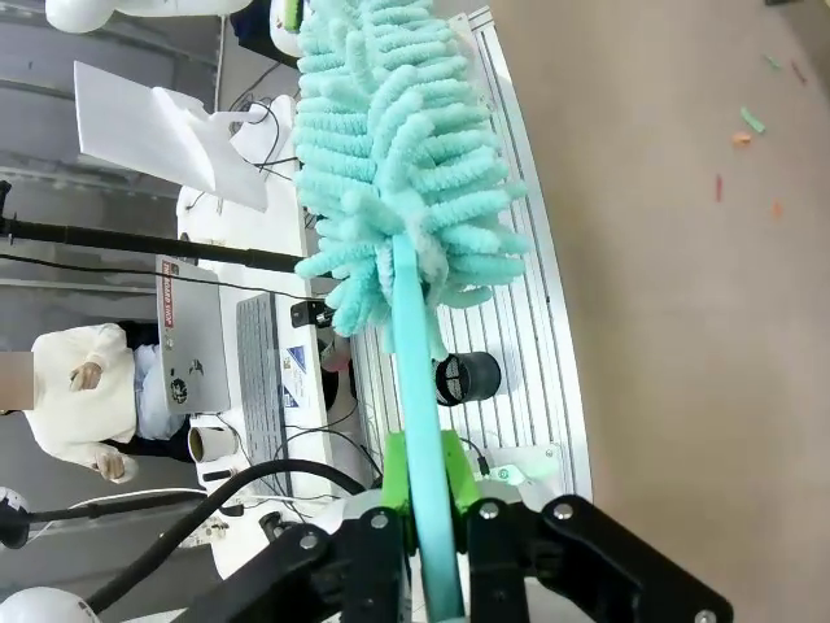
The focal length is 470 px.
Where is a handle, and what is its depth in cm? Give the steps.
Position in the image: (418, 390)
Edges: (405, 431), (439, 427)
Apparent size = √((439 - 405)² + (431 - 427)²) = 34 px
True size ≈ 1.0 cm
Distance from the camera = focal length × true size / apparent size = 470 × 1.0 / 34 = 13.8 cm
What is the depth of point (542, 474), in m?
0.681
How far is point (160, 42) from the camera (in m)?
2.767
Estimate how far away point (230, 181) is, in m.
0.757
